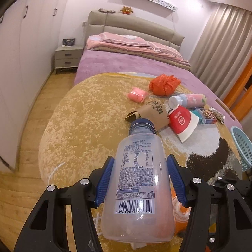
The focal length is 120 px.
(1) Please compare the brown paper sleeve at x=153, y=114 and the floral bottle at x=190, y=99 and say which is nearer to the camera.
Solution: the brown paper sleeve
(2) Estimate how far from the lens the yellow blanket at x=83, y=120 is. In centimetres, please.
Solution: 21.9 cm
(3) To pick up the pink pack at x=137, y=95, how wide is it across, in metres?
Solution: 0.041 m
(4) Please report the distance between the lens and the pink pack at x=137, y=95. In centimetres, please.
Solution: 29.6 cm
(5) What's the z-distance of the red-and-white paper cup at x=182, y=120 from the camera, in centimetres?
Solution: 26.9 cm
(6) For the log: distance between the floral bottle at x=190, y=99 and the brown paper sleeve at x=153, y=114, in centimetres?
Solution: 16.4 cm
